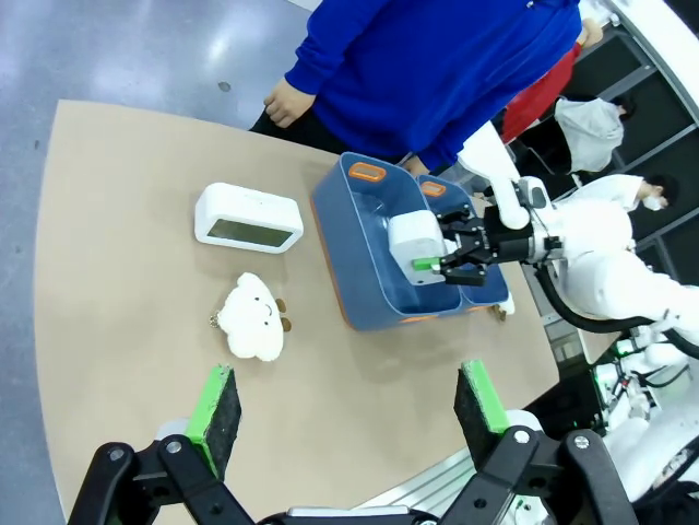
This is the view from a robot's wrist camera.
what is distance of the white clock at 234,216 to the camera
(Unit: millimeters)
452
